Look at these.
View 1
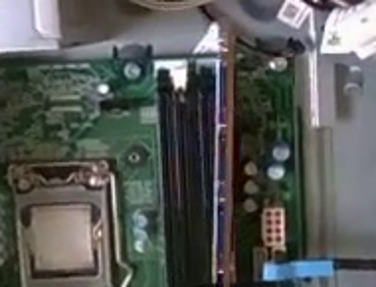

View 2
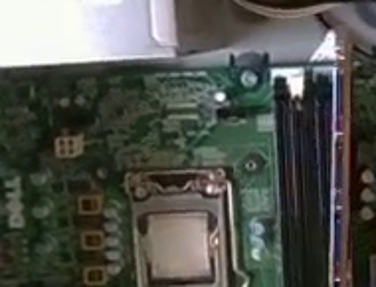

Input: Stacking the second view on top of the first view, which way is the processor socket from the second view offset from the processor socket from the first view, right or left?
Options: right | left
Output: right
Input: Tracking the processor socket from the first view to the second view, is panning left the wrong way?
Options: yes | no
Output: yes
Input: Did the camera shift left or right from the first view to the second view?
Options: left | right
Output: left
